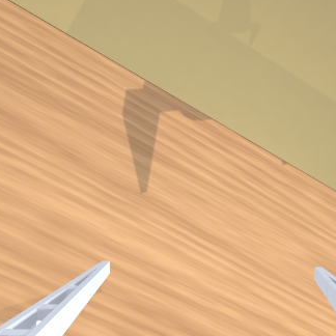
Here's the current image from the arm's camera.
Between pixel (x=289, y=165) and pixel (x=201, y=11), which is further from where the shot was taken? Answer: pixel (x=201, y=11)
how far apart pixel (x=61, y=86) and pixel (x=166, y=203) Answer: around 0.106 m
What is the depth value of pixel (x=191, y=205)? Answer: around 0.188 m
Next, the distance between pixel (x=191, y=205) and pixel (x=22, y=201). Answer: around 0.100 m
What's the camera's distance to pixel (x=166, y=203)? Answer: around 0.187 m
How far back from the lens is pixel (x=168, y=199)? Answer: around 0.188 m
